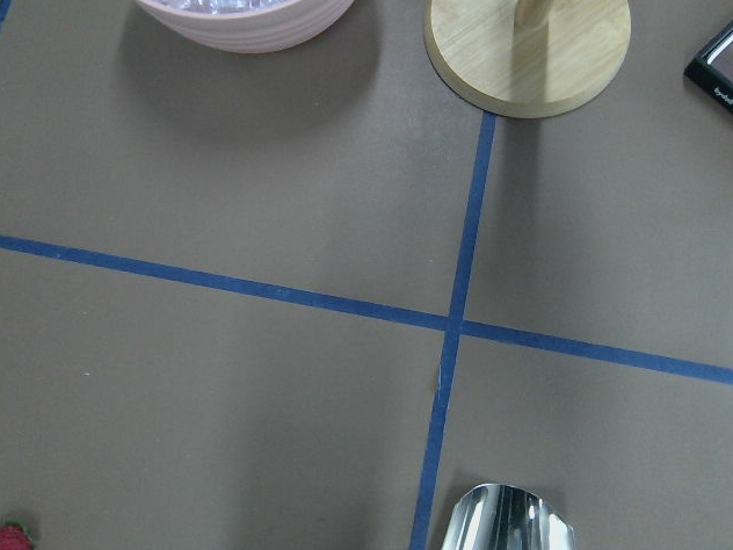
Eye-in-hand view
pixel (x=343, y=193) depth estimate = 39.2 cm.
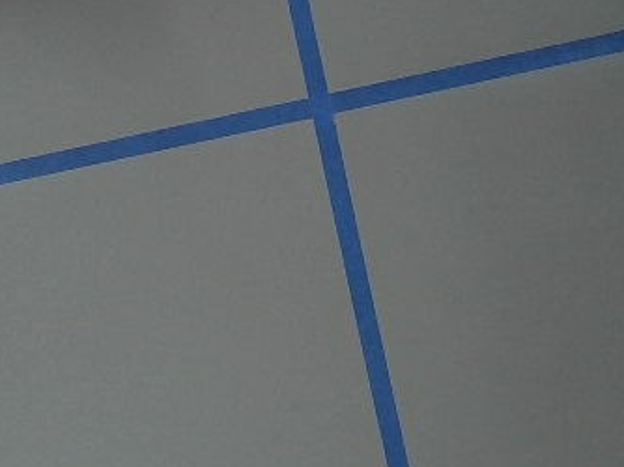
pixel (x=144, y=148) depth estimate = 42.0 cm.
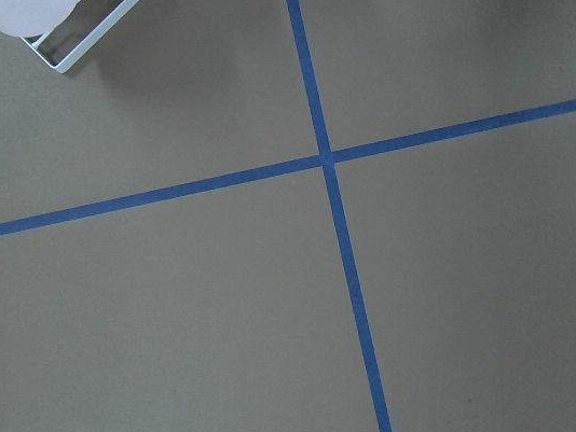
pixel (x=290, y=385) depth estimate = 42.4 cm.
